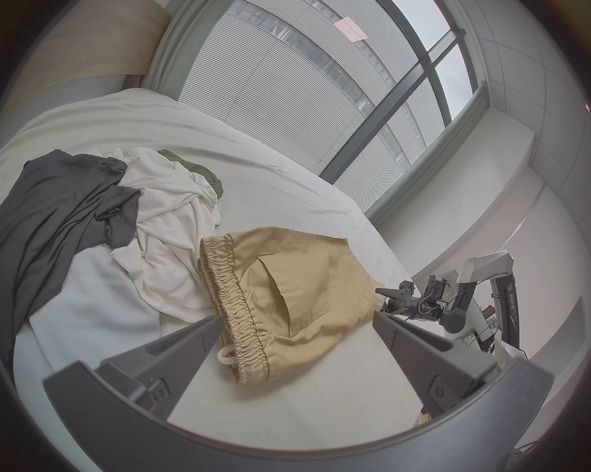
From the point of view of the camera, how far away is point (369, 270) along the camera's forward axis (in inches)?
21.20

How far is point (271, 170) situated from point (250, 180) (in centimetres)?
18.7

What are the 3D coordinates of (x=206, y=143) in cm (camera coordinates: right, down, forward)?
(-28.5, -29.8, 43.3)

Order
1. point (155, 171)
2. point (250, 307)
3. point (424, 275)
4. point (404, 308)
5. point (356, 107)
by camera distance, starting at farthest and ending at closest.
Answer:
1. point (424, 275)
2. point (356, 107)
3. point (404, 308)
4. point (155, 171)
5. point (250, 307)

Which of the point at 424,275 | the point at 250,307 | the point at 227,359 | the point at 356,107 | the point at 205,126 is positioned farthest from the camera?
the point at 424,275

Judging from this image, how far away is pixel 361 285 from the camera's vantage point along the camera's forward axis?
0.400m

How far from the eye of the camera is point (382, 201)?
1647 mm

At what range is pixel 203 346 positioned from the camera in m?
0.062

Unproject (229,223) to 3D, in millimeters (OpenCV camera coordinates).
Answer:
(-122, -24, 286)

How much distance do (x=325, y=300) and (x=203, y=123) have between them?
84.0 centimetres

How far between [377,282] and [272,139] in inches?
45.03

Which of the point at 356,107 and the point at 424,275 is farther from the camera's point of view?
the point at 424,275

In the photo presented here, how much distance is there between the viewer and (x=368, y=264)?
1.890ft

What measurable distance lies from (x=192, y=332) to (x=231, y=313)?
0.081m

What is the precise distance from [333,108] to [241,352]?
4.833 ft

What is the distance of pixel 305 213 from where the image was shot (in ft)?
1.732

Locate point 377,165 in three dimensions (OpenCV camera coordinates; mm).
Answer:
(818, -700, 1400)

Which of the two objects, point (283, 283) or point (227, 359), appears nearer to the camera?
point (227, 359)

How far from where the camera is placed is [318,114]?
103.7cm

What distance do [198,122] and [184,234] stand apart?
0.681m

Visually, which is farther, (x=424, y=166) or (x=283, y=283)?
(x=424, y=166)

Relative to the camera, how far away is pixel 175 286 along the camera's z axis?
0.140 m

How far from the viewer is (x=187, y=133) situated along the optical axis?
40.8 cm
